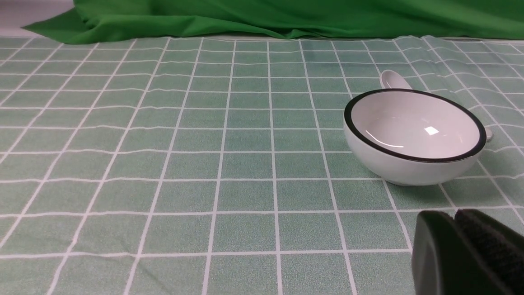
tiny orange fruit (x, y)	not in the image
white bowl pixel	(413, 134)
